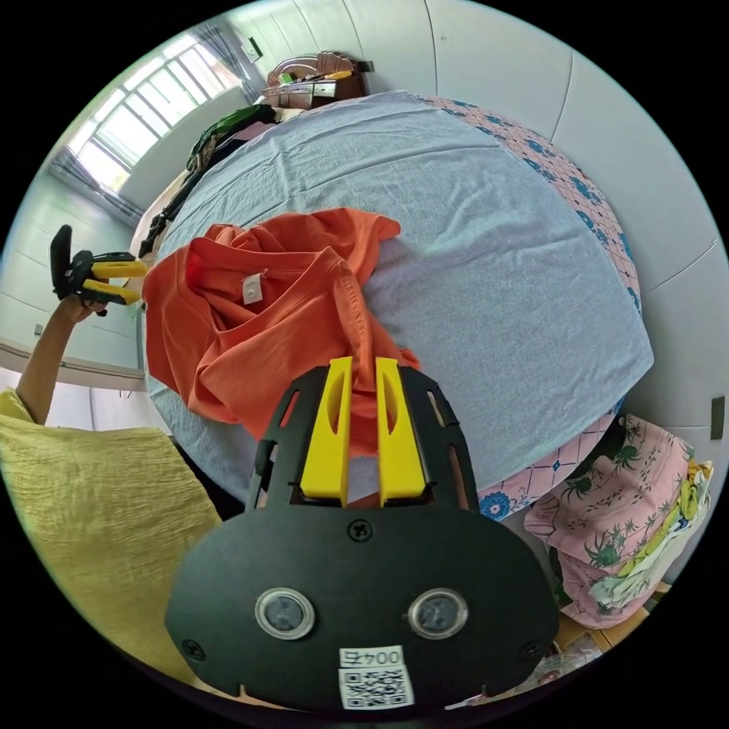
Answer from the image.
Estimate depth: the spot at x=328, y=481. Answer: 6.2 cm.
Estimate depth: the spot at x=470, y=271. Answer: 23.8 cm.
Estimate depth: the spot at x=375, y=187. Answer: 28.2 cm.
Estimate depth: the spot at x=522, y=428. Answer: 20.6 cm.
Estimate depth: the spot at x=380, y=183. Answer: 28.2 cm.
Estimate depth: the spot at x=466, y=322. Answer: 23.2 cm.
